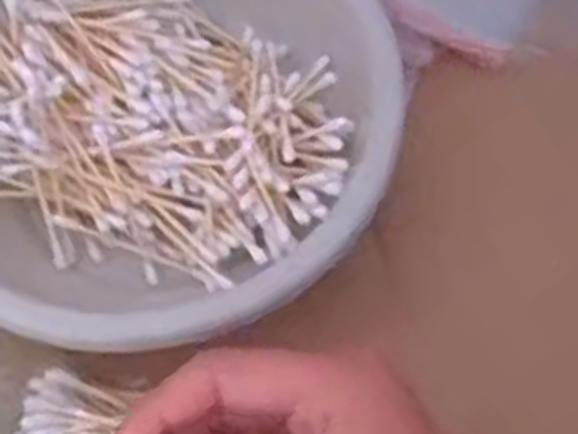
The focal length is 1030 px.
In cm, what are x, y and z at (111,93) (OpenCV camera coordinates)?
(-7.1, -4.9, 41.2)

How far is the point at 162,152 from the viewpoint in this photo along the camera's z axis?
0.41m

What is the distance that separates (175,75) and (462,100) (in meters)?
0.14

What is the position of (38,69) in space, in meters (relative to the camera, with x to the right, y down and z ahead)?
(-0.100, -0.059, 0.409)

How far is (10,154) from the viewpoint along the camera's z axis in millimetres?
419

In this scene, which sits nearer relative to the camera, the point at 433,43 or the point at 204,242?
the point at 204,242

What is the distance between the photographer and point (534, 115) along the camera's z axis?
46.8 cm

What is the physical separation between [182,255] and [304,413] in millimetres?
141

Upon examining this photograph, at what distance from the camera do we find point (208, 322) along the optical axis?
364 mm

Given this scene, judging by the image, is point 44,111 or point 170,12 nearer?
point 44,111

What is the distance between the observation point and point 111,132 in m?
0.41

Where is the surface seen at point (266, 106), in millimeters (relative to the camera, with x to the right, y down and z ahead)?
(-9, -45, 415)

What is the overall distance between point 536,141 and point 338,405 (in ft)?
0.72

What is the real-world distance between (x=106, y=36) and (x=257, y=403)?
197 millimetres

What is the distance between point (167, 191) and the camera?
416mm

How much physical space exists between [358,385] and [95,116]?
0.18 meters

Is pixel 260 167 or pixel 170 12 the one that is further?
pixel 170 12

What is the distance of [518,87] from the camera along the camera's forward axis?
0.47m

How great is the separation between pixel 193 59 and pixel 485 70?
5.32 inches

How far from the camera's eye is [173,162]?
1.353 ft

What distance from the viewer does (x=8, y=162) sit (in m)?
0.42
